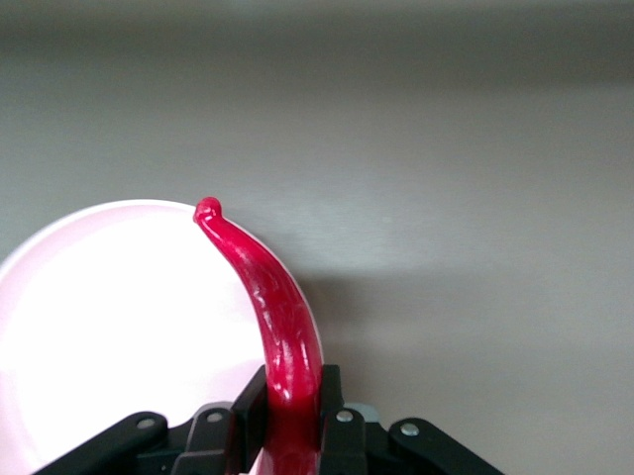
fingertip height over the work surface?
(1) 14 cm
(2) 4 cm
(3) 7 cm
(3) 7 cm
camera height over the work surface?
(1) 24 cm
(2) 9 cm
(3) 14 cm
(1) 24 cm
